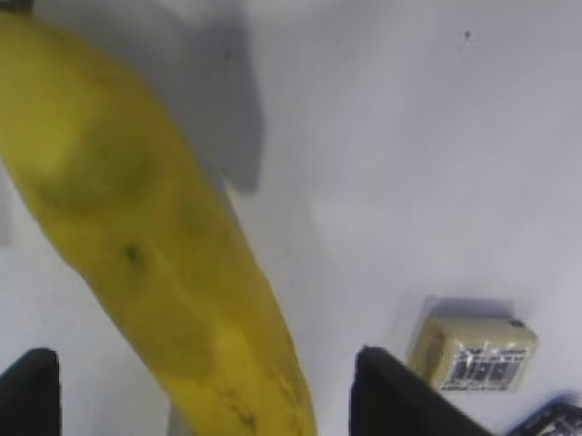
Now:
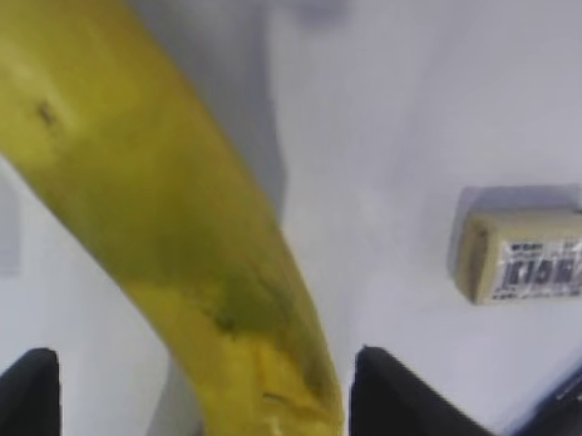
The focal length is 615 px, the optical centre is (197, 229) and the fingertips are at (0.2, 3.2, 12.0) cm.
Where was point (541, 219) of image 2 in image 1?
[485, 328]
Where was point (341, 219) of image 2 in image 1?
[328, 316]
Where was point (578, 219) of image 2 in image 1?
[512, 330]
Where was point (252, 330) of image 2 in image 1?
[268, 423]
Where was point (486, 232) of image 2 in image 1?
[442, 336]
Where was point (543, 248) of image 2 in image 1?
[485, 353]
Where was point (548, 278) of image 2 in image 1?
[485, 376]
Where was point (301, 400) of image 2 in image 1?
out of view
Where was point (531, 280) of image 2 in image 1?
[472, 376]
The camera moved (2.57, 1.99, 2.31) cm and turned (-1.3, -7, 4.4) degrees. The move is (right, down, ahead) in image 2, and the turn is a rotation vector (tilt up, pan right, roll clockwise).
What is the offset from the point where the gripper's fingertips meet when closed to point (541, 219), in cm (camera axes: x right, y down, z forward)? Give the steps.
Same point in image 1: (485, 328)
Lens distortion: small
Corrected for the turn = (485, 328) rotated by (1.3, 7, -4.4) degrees = (588, 293)
Shift in y = 293 - 219 = 74 px
Pixels from centre = 293 - 229 = 64 px
Depth = (focal length × move down - pixels from centre × move ahead) / shift = (615 × 1.99 - 64 × 2.31) / 74 = (1223.85 - 147.84) / 74 = 1076.01 / 74 = 14.5 cm
Right of the camera = (x - centre x) × depth / focal length = (541 - 197) × 14.5 / 615 = 8.1 cm
Down from the camera = (y - centre y) × depth / focal length = (219 - 229) × 14.5 / 615 = -0.2 cm
From the fingertips = (right, down, depth) - fingertips = (8.1, -0.2, 14.5) - (0.2, 3.2, 12.0) = (7.9, -3.4, 2.5) cm
Between the fingers? no
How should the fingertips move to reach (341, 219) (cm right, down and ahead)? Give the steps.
Same point in image 1: (328, 316)
Lens distortion: small
Corrected for the turn = (328, 316) rotated by (1.3, 7, -4.4) degrees = (415, 291)
Shift in x = 415 - 341 = 74 px
Pixels from centre = 415 - 197 = 218 px
Depth = (focal length × move right - pixels from centre × move ahead) / shift = (615 × 2.57 - 218 × 2.31) / 74 = (1580.55 - 503.58) / 74 = 1076.97 / 74 = 14.6 cm
Right of the camera = (x - centre x) × depth / focal length = (341 - 197) × 14.6 / 615 = 3.4 cm
Down from the camera = (y - centre y) × depth / focal length = (219 - 229) × 14.6 / 615 = -0.2 cm
From the fingertips = (right, down, depth) - fingertips = (3.4, -0.2, 14.6) - (0.2, 3.2, 12.0) = (3.2, -3.4, 2.6) cm
Between the fingers? no
